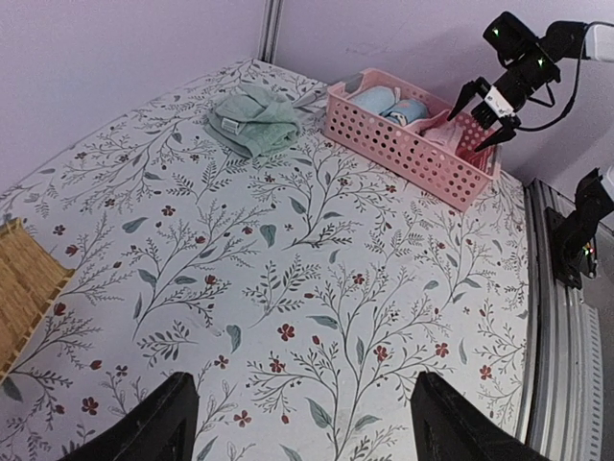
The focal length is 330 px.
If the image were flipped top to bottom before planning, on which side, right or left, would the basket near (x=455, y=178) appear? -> right
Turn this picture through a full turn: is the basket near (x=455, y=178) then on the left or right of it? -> right
